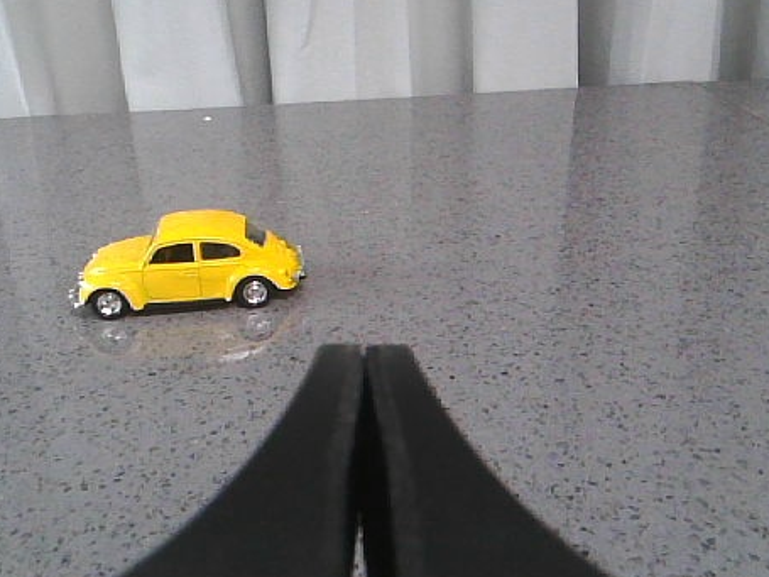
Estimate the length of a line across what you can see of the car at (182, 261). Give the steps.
Actual size ~ 10.5 cm
Endpoints: (83, 270), (300, 252)
Size in pixels = sqrt((300 - 83)**2 + (270 - 252)**2) = 218 px
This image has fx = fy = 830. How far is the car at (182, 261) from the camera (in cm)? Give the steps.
Depth = focal length * actual size / size in pixels = 830 * 10.5 / 218 = 40.0 cm
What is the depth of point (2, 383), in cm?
35.2
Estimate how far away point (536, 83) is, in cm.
75.3
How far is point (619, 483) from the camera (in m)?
0.281
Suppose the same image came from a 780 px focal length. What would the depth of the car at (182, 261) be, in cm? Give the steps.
Depth = focal length * actual size / size in pixels = 780 * 10.5 / 218 = 37.6 cm
